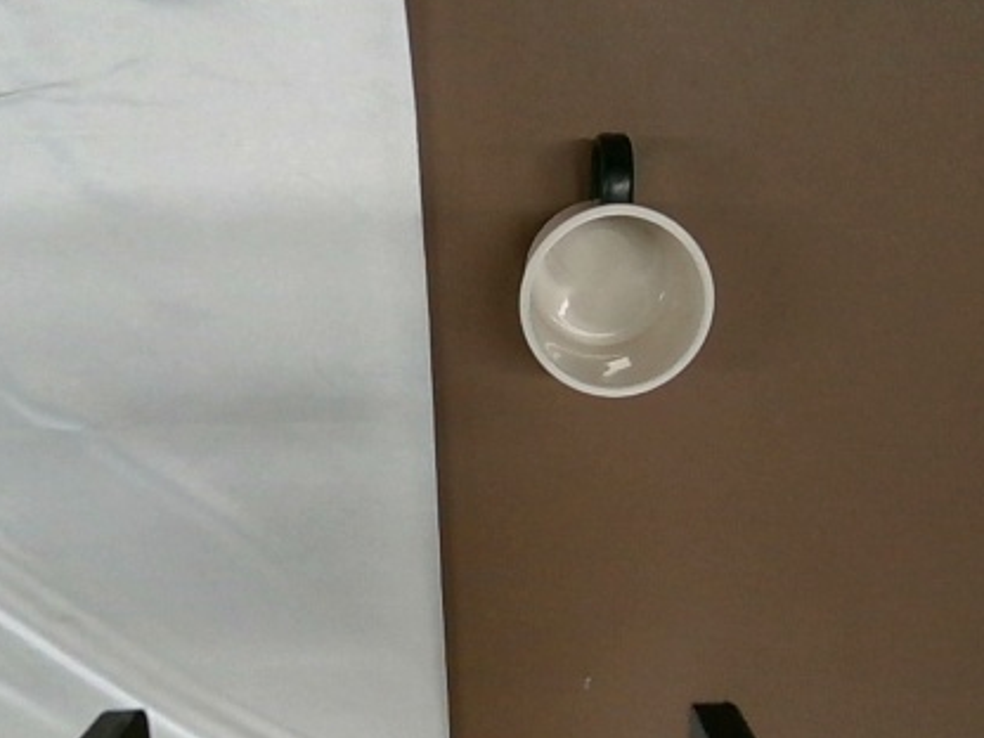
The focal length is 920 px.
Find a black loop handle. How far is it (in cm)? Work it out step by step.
Location: (611, 147)
Edge pixels: (612, 133), (612, 202)
Size in the image = 202 - 133 = 69 px
Actual size ≈ 3.5 cm
Distance = focal length × actual size / size in the image = 920 × 3.5 / 69 = 46.7 cm
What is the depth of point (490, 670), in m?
0.60
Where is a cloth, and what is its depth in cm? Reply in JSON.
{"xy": [76, 341], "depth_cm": 54.6}
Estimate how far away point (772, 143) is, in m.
0.50
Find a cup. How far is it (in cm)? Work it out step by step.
Location: (616, 289)
Edge pixels: (559, 213), (667, 379)
Size in the image = √((667 - 559)² + (379 - 213)²) = 198 px
Actual size ≈ 10.4 cm
Distance = focal length × actual size / size in the image = 920 × 10.4 / 198 = 48.3 cm
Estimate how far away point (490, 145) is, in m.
0.51
